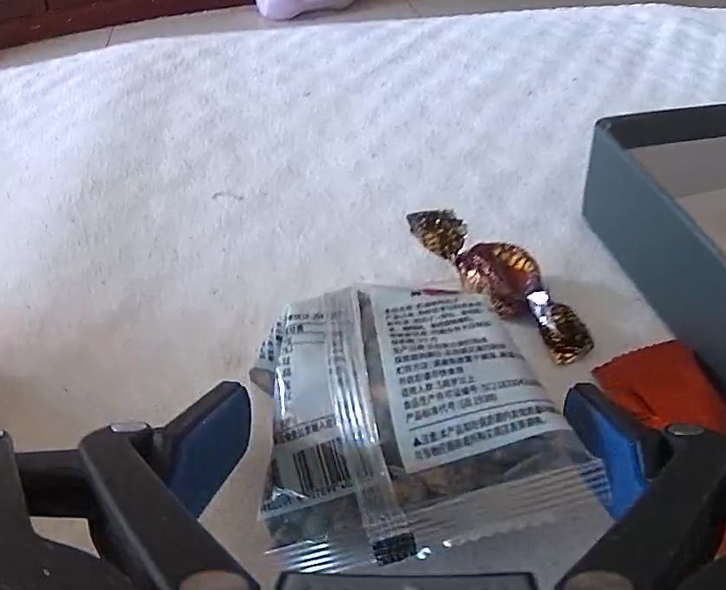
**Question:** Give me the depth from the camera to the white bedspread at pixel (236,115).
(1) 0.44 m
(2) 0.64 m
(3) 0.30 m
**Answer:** 3

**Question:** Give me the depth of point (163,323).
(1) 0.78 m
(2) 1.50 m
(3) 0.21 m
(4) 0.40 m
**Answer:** 3

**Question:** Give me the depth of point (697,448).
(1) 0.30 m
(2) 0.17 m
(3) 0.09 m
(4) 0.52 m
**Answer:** 3

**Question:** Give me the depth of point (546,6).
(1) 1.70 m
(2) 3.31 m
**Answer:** 1

